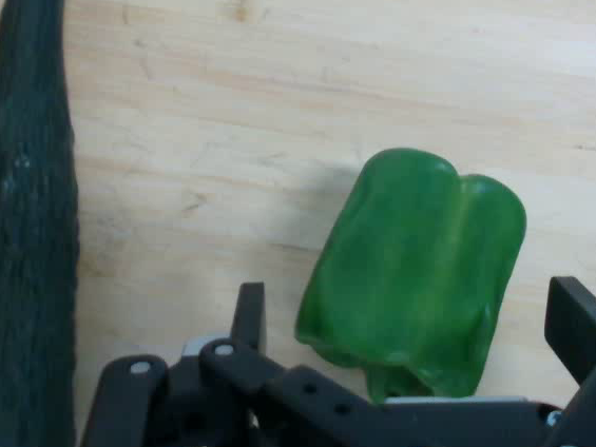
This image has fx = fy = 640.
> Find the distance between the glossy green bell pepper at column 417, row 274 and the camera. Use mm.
About 197 millimetres.
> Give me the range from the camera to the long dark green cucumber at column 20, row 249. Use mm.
About 221 millimetres.
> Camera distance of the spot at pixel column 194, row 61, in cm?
About 27.0 centimetres.
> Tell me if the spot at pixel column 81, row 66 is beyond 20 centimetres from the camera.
Yes.
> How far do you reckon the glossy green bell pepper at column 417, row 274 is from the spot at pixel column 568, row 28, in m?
About 0.155 metres.
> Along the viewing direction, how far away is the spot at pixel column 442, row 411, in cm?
About 11.5 centimetres.
